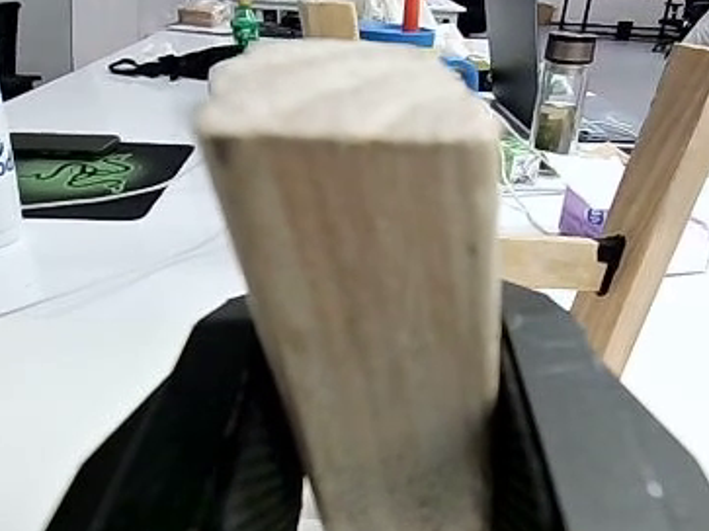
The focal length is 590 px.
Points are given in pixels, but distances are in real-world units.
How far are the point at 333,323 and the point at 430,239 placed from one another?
13 millimetres

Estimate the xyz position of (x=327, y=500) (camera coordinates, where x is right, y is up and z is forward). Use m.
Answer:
(-0.003, -0.029, 0.074)

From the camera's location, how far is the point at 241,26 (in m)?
1.373

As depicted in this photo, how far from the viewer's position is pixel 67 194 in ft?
2.224

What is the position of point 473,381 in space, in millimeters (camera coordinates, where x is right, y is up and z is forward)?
(13, -13, 63)

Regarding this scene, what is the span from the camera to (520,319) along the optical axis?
0.071m

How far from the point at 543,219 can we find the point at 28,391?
1.705ft

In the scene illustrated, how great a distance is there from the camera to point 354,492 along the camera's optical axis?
0.073 meters

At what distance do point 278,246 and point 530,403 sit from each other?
3.0 centimetres

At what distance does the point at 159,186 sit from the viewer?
0.713m

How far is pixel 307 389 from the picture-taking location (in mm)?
64

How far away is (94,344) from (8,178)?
223 millimetres

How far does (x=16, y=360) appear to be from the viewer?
0.413m

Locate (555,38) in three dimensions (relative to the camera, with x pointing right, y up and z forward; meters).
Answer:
(0.259, 0.293, 0.745)

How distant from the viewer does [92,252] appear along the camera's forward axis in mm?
559

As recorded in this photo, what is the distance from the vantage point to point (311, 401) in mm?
65

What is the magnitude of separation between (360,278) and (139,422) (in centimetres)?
2.8

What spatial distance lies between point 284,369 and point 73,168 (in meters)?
0.780
